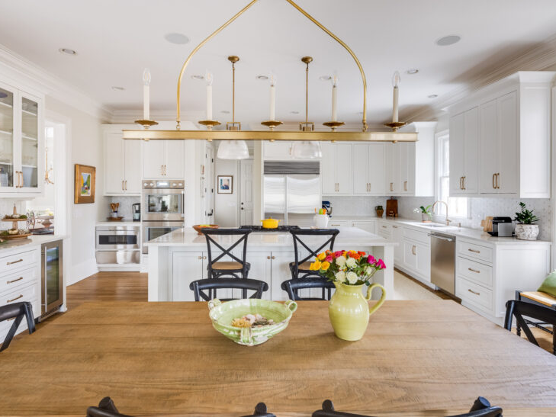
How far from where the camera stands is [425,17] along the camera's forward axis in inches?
107

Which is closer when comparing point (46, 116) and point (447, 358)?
point (447, 358)

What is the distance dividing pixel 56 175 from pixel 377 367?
16.3 feet

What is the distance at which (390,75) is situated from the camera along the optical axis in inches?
160

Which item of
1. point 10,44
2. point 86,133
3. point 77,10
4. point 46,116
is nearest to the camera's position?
point 77,10

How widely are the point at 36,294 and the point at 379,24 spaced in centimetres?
416

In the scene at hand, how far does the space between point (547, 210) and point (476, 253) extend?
792 millimetres

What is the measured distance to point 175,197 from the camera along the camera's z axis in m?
5.52

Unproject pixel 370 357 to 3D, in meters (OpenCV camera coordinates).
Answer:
(0.34, 0.55, 1.21)

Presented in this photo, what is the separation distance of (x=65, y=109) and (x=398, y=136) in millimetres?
4611

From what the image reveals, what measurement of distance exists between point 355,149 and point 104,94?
4573 mm

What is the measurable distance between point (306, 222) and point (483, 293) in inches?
125

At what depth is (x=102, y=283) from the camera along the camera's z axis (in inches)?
192

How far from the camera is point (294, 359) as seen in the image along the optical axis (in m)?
1.18

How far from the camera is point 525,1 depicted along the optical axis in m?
2.52

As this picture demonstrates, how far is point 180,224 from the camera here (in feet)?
18.1

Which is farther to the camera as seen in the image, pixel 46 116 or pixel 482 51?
pixel 46 116

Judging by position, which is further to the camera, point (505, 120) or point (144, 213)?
point (144, 213)

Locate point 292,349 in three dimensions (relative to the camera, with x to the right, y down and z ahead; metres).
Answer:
(0.05, 0.55, 1.26)

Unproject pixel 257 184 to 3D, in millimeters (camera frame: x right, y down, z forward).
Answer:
(-448, -523, 6905)

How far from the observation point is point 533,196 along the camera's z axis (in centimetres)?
335

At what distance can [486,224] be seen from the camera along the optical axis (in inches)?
162

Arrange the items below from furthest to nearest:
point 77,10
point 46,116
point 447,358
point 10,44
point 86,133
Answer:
1. point 86,133
2. point 46,116
3. point 10,44
4. point 77,10
5. point 447,358
